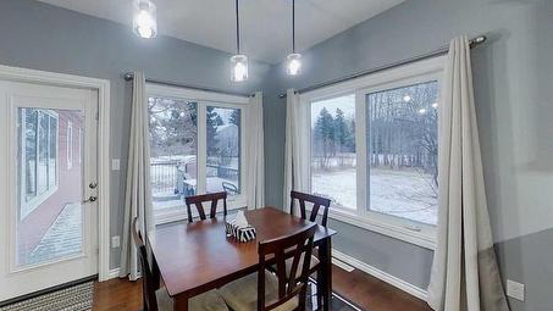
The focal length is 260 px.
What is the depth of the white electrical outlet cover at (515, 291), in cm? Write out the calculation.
Edges: (506, 279), (523, 301)
Physical size ≈ 18.1 cm
Apparent size = √((523 − 506)² + (301 − 279)²) = 28 px
Distance = focal length × physical size / apparent size = 260 × 18.1 / 28 = 168.1 cm
